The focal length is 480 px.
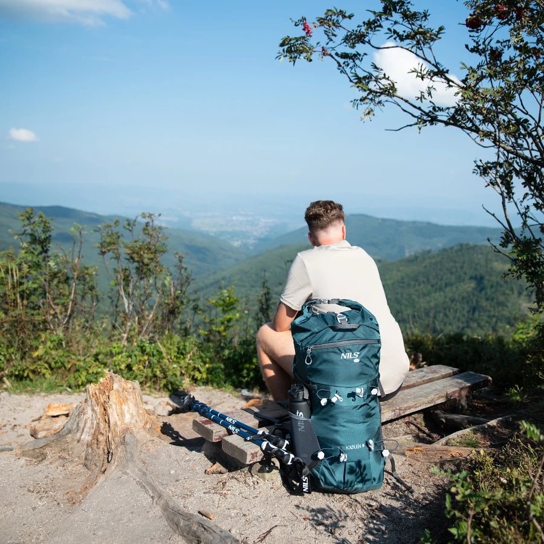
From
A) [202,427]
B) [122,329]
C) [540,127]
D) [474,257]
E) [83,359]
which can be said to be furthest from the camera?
[474,257]

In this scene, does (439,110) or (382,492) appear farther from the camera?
(439,110)

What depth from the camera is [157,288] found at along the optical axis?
684 centimetres

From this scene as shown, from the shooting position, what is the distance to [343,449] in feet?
9.36

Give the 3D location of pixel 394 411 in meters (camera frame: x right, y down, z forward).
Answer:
(0.98, 1.12, 3.82)

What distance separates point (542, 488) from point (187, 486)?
211 cm

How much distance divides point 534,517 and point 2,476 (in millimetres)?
3453

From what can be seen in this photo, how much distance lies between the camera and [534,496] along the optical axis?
2.10 metres

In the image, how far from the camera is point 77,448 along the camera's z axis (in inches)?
152

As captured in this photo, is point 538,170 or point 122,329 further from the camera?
point 122,329

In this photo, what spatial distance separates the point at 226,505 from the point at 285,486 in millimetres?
405

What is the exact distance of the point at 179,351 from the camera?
5.78 m

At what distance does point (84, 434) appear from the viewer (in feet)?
12.7

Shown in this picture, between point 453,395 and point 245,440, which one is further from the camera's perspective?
point 453,395

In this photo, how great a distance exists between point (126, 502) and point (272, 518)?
953 mm

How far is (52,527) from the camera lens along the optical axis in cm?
286

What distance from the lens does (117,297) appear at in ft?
23.8

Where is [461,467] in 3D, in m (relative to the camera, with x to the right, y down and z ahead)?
(1.20, 1.24, 3.02)

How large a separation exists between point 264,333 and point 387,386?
3.39 ft

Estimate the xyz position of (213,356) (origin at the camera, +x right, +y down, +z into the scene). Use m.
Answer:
(-0.73, 1.05, 5.93)

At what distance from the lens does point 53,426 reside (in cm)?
446

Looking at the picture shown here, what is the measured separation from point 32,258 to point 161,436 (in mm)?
3349

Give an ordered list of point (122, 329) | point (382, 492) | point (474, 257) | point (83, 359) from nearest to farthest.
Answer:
point (382, 492), point (83, 359), point (122, 329), point (474, 257)
